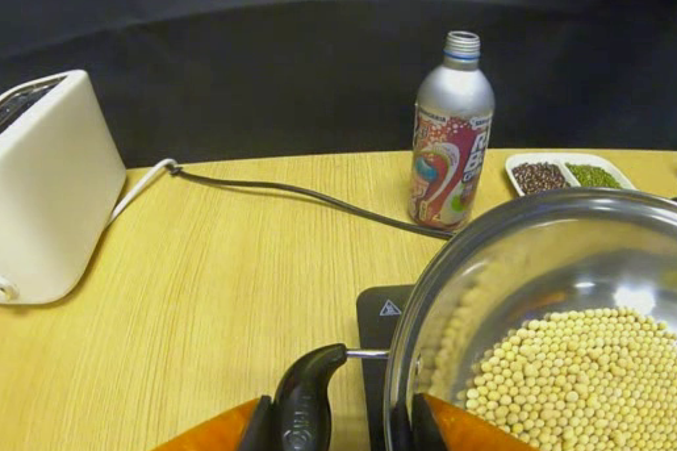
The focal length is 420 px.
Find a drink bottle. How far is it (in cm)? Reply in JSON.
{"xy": [452, 136], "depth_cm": 29.4}
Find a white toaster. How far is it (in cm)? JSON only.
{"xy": [16, 182], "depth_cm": 22.8}
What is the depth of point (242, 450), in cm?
10.6
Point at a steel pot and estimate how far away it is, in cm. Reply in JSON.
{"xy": [634, 261], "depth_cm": 21.7}
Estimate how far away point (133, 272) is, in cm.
32.2
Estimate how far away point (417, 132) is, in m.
0.314
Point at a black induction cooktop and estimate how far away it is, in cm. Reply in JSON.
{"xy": [380, 312], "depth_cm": 28.0}
